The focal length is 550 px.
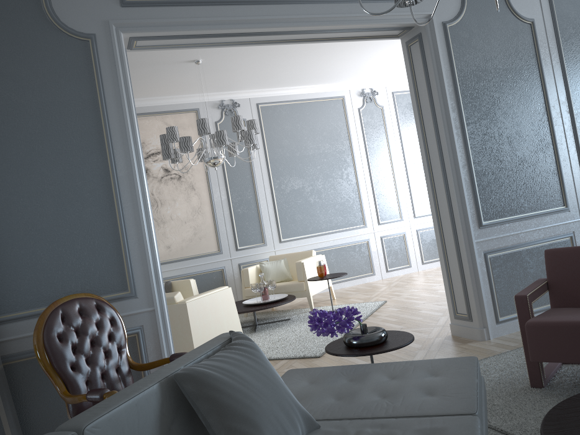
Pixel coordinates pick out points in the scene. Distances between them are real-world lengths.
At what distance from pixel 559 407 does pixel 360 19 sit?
259 centimetres

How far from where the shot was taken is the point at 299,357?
406cm

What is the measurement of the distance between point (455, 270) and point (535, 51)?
5.68 ft

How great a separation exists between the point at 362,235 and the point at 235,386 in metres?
6.23

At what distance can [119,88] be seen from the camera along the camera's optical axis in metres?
2.98

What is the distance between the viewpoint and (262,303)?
17.8 feet

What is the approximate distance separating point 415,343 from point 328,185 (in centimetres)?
372

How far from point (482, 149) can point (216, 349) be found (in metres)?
2.81

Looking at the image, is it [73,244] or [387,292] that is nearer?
[73,244]

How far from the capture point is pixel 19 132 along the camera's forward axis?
2786 millimetres

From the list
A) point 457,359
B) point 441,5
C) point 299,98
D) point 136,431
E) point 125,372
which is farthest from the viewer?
point 299,98

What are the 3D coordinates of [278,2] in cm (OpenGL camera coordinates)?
(-7, 132, -334)

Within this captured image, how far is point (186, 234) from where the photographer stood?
6692mm

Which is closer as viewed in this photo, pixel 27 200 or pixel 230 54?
pixel 27 200

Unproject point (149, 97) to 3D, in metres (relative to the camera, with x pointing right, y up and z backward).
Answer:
(-1.68, 1.44, -6.56)

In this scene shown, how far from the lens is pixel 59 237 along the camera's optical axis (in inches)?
111

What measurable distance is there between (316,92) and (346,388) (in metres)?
5.88

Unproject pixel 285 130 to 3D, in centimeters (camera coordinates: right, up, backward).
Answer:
(-5, 115, -724)

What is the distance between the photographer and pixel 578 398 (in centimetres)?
193

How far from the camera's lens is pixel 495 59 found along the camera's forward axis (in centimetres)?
391

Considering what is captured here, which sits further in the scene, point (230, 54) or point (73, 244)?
point (230, 54)

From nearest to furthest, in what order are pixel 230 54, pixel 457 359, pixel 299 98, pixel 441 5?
pixel 457 359, pixel 441 5, pixel 230 54, pixel 299 98

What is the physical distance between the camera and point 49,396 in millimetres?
2762
